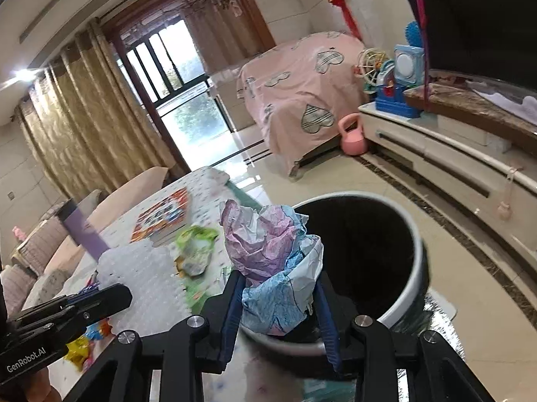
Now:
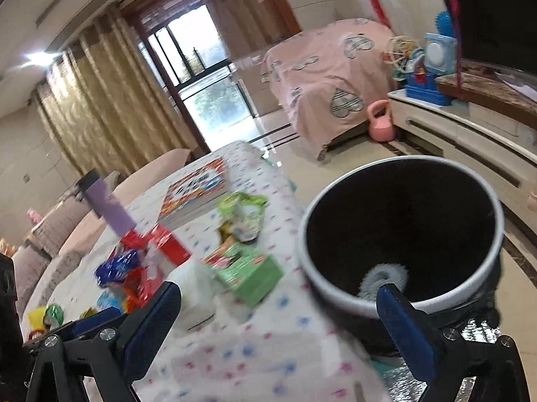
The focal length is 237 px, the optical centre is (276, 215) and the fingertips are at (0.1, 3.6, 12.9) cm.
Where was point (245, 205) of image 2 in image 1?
[198, 239]
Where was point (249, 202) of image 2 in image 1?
[202, 237]
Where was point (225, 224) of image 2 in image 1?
[178, 259]
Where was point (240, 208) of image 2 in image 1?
[193, 243]
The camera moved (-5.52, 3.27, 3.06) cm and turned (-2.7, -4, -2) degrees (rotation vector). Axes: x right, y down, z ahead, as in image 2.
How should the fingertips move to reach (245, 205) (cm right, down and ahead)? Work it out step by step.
Match in image 1: (198, 239)
Lens distortion: too large to triangulate
Depth: about 34.6 cm
Right of the camera: about -4.6 cm
Down from the camera: about -1.6 cm
From the fingertips = (right, down, depth) - fingertips = (-4.6, -1.6, 34.6) - (0.1, 3.6, 12.9) = (-4.7, -5.2, 21.7) cm
Between the fingers? no
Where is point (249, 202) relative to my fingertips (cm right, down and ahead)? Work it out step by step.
Match in image 1: (202, 237)
Lens distortion: too large to triangulate
Depth: about 35.2 cm
Right of the camera = (x - centre x) * depth / focal length = (249 - 276) * 35.2 / 237 = -4.0 cm
Down from the camera = (y - centre y) * depth / focal length = (202 - 215) * 35.2 / 237 = -1.9 cm
From the fingertips = (right, down, depth) - fingertips = (-4.0, -1.9, 35.2) - (0.1, 3.6, 12.9) = (-4.1, -5.5, 22.3) cm
Between the fingers? no
